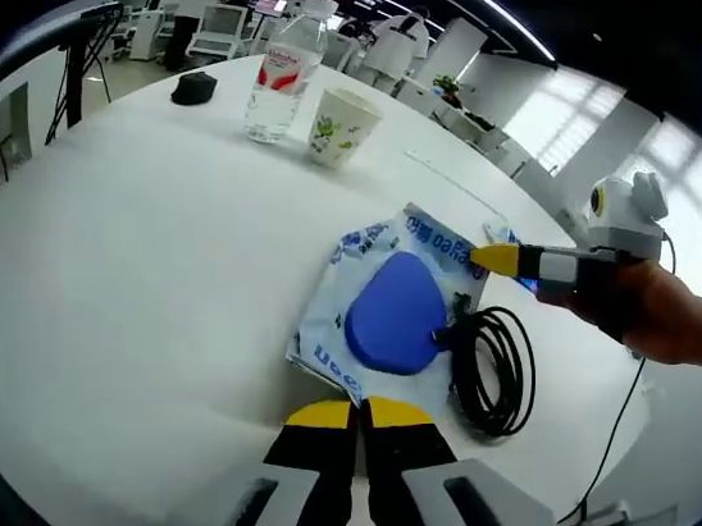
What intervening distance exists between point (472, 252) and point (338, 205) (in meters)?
0.134

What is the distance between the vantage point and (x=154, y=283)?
0.432ft

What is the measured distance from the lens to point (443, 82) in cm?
297.8

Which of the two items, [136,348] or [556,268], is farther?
[556,268]

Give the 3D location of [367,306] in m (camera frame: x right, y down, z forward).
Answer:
(0.010, 0.028, 0.173)

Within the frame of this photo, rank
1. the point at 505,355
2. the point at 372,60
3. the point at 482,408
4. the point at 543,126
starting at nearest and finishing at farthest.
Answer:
the point at 482,408 < the point at 505,355 < the point at 372,60 < the point at 543,126

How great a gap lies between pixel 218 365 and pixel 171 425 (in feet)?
0.144

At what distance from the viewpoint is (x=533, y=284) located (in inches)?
15.01

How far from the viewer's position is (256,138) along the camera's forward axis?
0.273m

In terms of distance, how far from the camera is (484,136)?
290.5 centimetres

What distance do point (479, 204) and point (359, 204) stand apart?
1.104ft

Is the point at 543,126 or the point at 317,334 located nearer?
the point at 317,334

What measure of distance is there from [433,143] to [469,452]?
68.1cm

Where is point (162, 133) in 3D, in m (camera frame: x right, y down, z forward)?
(-0.203, -0.142, 0.214)

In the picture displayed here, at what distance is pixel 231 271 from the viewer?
0.163 m

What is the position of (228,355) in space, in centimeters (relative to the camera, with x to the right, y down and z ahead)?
(-6.7, 4.9, 13.0)

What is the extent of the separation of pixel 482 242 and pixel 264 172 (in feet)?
1.033

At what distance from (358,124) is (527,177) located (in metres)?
1.855

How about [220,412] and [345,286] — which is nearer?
[220,412]

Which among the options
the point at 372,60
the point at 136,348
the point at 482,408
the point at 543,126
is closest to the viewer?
the point at 136,348

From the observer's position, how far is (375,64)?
216.4cm

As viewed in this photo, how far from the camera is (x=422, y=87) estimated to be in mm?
2612

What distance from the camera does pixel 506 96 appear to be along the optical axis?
153.25 inches
